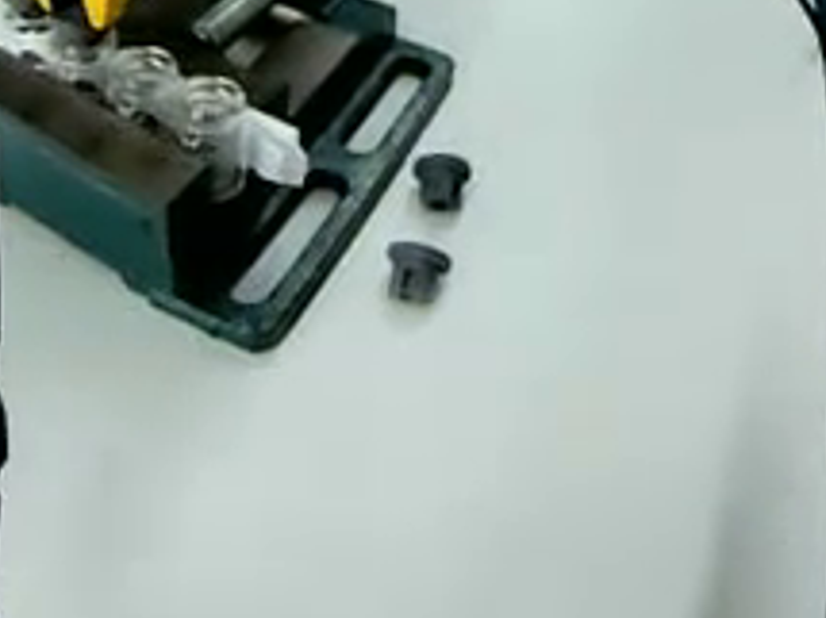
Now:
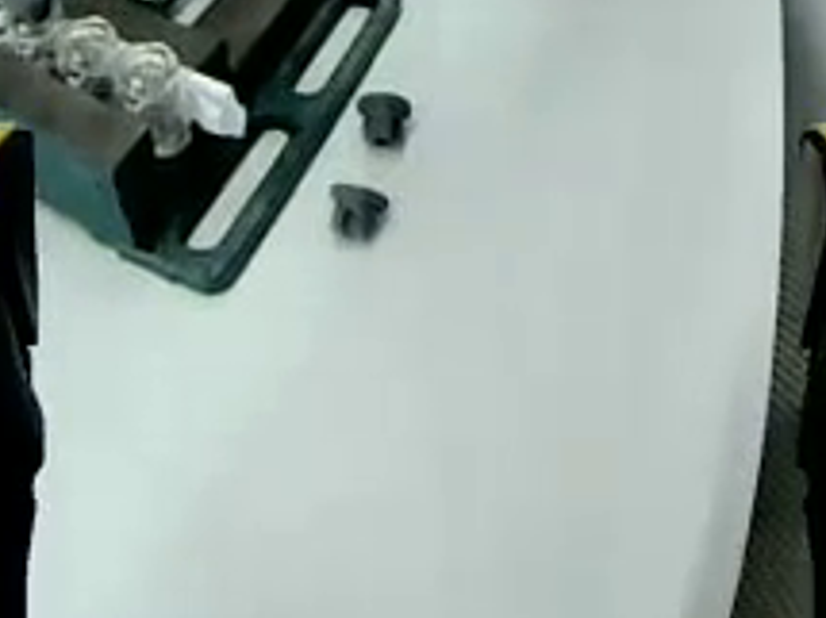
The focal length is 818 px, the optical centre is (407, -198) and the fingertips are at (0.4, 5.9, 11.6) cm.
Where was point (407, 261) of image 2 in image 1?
[461, 326]
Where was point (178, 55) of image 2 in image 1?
[244, 93]
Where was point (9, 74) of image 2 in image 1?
[49, 97]
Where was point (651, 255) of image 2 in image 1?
[709, 327]
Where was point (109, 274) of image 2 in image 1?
[148, 321]
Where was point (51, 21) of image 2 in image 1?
[103, 47]
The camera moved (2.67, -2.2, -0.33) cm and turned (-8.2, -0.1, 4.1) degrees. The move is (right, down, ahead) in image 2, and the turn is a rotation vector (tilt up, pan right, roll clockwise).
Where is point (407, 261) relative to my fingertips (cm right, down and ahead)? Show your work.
Match in image 1: (461, 326)
Lens distortion: too large to triangulate
Estimated depth ≈ 22.3 cm
Right of the camera ≈ 0.0 cm
Down from the camera ≈ 14.1 cm
From the fingertips = (right, down, depth) − fingertips = (0.0, 14.1, 22.3) − (0.4, 5.9, 11.6) = (-0.4, 8.2, 10.7) cm
Would closing now pinch that exact spot? no
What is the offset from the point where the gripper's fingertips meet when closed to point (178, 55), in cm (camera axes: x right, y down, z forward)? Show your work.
Match in image 1: (244, 93)
Lens distortion: large, but it has little effect on this depth
Corrected for the turn = (244, 93) rotated by (8.2, 0.1, -4.1) degrees = (268, -23)
Disparity in x = 268 − 178 = 90 px
Pixels from centre = 268 − 407 = -139 px
Depth = (focal length × move right − pixels from centre × move ahead) ÷ disparity = (818 × 2.67 − (-139) × (-0.33)) ÷ 90 = (2184.06 − 45.87) ÷ 90 = 2138.19 ÷ 90 = 23.8 cm
Right of the camera ≈ -7.1 cm
Down from the camera ≈ 7.8 cm
From the fingertips = (right, down, depth) − fingertips = (-7.1, 7.8, 23.8) − (0.4, 5.9, 11.6) = (-7.5, 1.9, 12.2) cm
Would closing now pinch that exact spot? no
